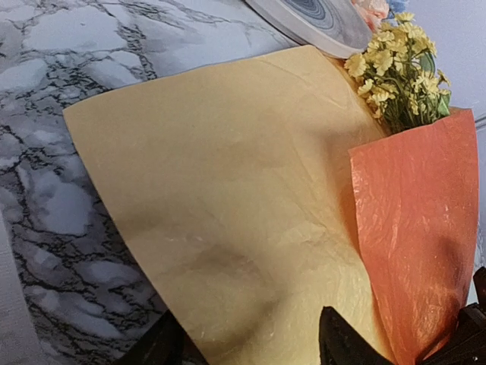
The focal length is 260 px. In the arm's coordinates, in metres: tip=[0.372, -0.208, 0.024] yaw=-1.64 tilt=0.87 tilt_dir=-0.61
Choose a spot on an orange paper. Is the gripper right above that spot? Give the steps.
Orange paper: pixel (415, 178)
Spot straight below the gripper: (237, 316)
Gap right in the image ≈ 0.153 m
Gap up in the image ≈ 0.081 m
Image right, in the arm's axes = (cos(yaw), sin(yaw)) = (cos(-1.64), sin(-1.64)) = (-0.069, -0.998)
Image up, in the arm's axes = (-sin(yaw), cos(yaw)) = (0.998, -0.069)
Move = gap right × image right + gap up × image up = 0.153 × (-0.069, -0.998) + 0.081 × (0.998, -0.069) = (0.070, -0.158) m
Goal = tip + move = (0.372, -0.208) + (0.070, -0.158) = (0.442, -0.366) m
Length of the move = √(0.070² + (-0.158)²) = 0.173 m
Lined up (within 0.02 m)? 0.173 ≥ 0.02, so no
